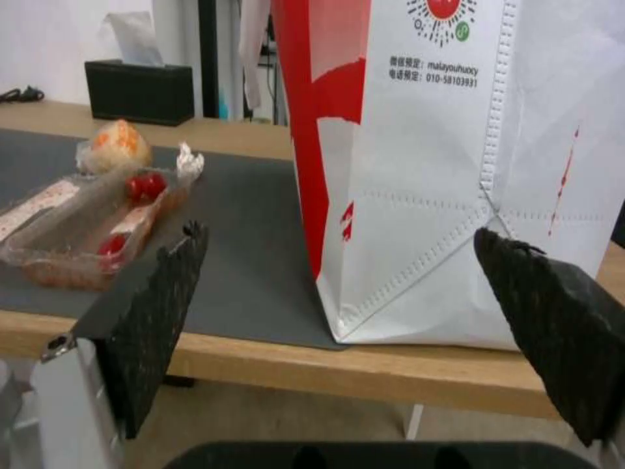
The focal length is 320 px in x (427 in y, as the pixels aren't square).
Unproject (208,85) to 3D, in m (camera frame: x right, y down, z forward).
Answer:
(-0.327, -0.347, 0.974)

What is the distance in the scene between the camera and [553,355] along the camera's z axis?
8.6 centimetres

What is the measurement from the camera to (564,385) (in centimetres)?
8.2

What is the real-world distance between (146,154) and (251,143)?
0.24 m

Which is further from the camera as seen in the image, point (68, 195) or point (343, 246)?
point (68, 195)

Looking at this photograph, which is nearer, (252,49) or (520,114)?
(520,114)

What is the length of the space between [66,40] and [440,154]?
3.289 feet

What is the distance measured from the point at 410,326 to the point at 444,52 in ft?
0.53

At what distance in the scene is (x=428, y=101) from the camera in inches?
8.59

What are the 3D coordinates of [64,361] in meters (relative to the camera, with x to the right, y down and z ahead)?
(-0.056, 0.021, 0.070)

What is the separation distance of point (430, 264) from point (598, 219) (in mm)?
132

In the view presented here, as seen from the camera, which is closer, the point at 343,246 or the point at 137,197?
the point at 343,246

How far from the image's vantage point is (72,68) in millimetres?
838

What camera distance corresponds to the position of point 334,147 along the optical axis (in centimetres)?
23.7

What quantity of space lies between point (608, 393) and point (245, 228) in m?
0.37

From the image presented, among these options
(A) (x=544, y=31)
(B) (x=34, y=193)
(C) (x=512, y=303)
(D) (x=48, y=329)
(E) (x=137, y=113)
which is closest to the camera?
(C) (x=512, y=303)

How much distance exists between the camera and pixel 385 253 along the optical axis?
0.818ft

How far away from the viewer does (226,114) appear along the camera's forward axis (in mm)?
1134

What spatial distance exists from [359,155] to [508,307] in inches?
5.68

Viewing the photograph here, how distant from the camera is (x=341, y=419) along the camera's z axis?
114.5cm

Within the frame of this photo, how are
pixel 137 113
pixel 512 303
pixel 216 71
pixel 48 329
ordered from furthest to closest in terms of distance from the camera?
pixel 216 71 → pixel 137 113 → pixel 48 329 → pixel 512 303

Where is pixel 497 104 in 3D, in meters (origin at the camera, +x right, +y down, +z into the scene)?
(0.126, -0.068, 0.218)

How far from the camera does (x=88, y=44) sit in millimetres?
818
